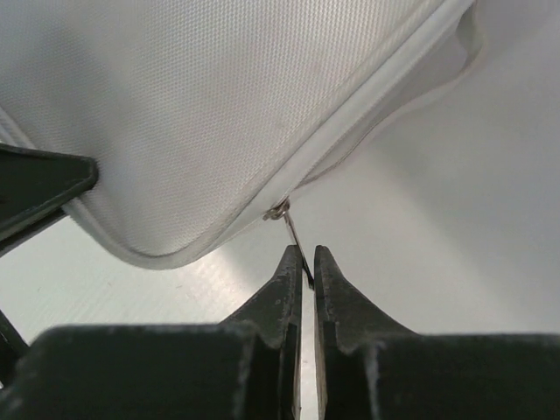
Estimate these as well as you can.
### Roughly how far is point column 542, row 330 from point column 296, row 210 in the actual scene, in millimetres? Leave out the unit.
152

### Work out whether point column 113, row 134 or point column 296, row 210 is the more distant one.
point column 296, row 210

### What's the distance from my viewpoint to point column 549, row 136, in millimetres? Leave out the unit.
185

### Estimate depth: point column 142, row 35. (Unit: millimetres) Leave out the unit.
155

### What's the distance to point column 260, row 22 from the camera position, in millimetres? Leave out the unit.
136

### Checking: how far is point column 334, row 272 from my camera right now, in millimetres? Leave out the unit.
111

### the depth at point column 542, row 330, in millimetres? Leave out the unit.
190

